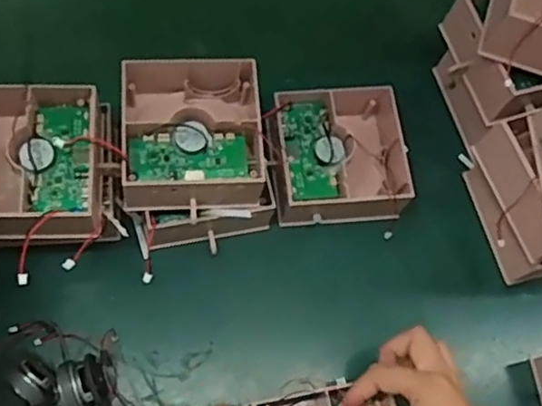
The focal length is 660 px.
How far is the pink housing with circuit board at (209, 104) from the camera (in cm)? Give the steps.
Edges: (189, 58), (189, 208)
True size ≈ 11.3 cm
Apparent size = 208 − 58 = 150 px
Depth = focal length × true size / apparent size = 660 × 11.3 / 150 = 49.7 cm
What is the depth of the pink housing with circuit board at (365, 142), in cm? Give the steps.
Edges: (269, 149), (407, 149)
True size ≈ 11.6 cm
Apparent size = 407 − 269 = 138 px
Depth = focal length × true size / apparent size = 660 × 11.6 / 138 = 55.5 cm
